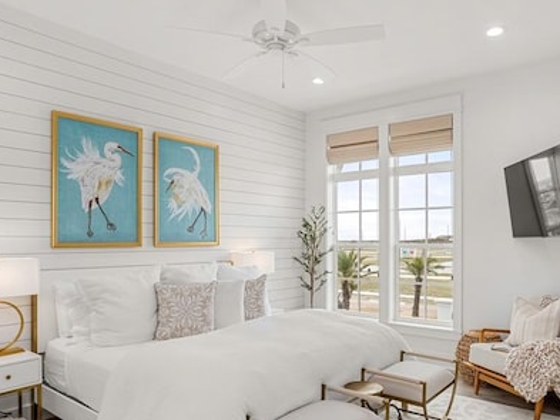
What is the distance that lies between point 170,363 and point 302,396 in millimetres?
729

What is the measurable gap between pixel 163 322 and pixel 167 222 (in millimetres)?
1234

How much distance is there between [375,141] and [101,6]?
3.04 metres

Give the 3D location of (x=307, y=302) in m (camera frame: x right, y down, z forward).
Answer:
(0.35, 1.18, 5.62)

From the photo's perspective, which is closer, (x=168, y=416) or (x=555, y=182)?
(x=168, y=416)

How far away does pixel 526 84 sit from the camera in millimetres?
4149

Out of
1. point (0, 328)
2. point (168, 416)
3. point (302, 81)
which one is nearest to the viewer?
point (168, 416)

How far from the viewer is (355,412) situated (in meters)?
2.20

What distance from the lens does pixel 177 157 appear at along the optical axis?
4.35 metres

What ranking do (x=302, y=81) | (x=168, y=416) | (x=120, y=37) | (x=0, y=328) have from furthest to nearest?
(x=302, y=81), (x=120, y=37), (x=0, y=328), (x=168, y=416)

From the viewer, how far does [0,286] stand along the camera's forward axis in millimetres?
2869

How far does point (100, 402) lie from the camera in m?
2.67

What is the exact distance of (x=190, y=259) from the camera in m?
4.43

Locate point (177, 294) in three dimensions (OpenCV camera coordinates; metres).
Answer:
(-0.74, 0.62, 3.32)

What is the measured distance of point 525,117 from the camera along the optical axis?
13.6ft

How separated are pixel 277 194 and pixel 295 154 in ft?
2.04

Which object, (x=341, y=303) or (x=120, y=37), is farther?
(x=341, y=303)

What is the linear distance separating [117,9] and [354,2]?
165 cm

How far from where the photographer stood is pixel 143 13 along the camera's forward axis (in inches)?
134

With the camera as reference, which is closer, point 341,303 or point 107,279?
point 107,279

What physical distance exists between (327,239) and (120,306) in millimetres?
3019

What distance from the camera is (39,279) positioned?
128 inches

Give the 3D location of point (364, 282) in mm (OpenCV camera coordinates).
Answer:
(1025, 888, 5343)
